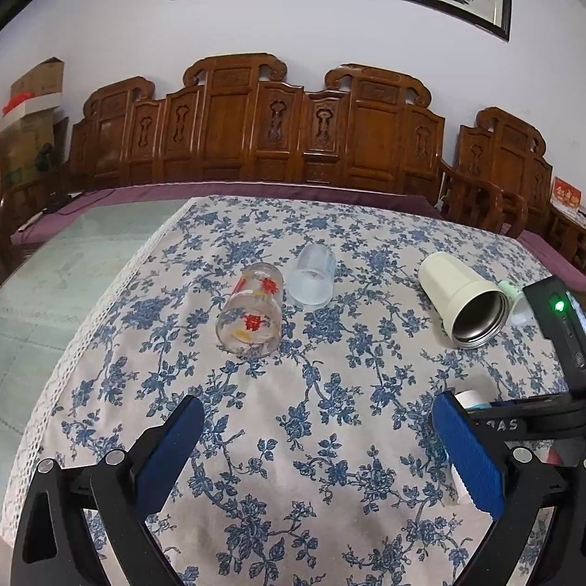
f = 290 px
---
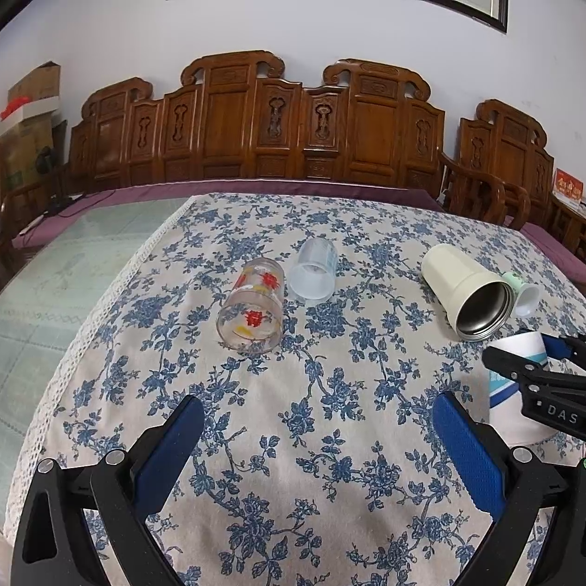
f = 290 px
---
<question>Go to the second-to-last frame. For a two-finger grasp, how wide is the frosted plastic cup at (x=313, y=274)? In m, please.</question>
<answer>0.054 m, roughly.</answer>
